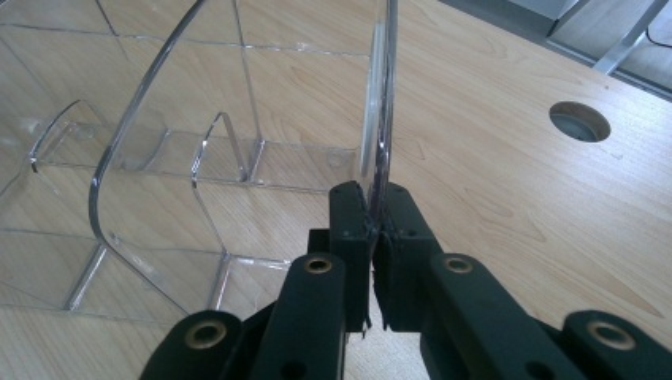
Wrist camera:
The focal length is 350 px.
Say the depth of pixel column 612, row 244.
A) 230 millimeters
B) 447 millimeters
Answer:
A
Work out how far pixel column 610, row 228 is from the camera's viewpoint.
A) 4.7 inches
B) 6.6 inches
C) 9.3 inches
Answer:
C
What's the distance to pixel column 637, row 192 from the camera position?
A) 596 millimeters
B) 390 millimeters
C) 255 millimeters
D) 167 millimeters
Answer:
C
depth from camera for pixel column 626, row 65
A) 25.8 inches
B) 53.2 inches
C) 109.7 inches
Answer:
B
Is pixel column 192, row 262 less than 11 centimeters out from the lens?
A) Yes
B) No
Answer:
B
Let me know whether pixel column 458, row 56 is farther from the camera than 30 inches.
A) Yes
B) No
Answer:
B
